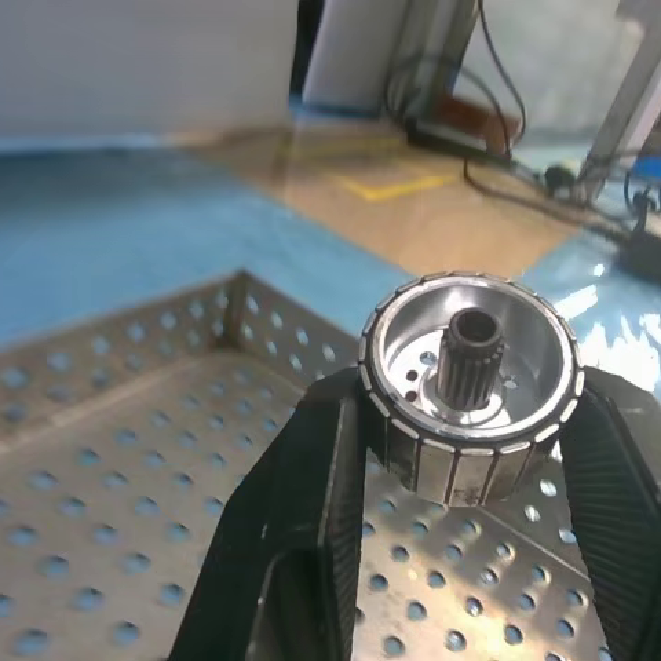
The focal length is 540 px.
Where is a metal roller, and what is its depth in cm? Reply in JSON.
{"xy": [468, 379], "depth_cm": 8.6}
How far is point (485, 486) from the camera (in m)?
0.091
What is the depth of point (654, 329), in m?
0.444
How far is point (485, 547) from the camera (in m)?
0.196
